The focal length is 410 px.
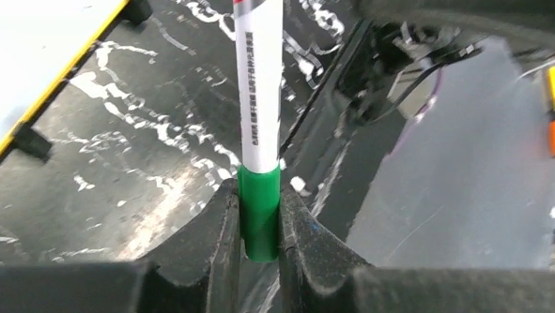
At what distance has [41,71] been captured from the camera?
0.29 m

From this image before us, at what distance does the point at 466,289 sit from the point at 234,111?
1.267 feet

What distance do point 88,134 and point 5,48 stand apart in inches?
3.88

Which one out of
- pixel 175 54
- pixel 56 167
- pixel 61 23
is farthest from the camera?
pixel 175 54

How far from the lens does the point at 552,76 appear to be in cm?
77.4

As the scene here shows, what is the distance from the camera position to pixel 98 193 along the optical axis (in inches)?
13.09

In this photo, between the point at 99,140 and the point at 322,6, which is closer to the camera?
the point at 99,140

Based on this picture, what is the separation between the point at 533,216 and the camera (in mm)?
680

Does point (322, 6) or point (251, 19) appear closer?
point (251, 19)

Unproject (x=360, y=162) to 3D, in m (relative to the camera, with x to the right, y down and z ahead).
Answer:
(0.098, 0.007, 0.490)

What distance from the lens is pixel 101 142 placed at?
0.34 meters

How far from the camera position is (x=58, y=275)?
3.3 cm

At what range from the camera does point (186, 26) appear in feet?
1.29

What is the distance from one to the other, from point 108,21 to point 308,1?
24.9 centimetres

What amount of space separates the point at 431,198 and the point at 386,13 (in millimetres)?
507

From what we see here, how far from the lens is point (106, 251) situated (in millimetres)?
330

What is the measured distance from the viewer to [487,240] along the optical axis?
0.60 meters

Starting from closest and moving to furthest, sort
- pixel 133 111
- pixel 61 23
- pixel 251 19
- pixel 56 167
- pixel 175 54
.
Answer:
pixel 251 19, pixel 61 23, pixel 56 167, pixel 133 111, pixel 175 54

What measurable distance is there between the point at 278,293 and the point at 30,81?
0.29 meters

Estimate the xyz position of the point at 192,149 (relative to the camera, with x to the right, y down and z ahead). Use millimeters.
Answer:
(-81, -7, 381)

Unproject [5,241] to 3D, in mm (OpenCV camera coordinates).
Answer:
(-201, 63, 294)

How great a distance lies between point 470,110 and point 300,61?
0.32 metres

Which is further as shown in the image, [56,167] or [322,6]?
[322,6]
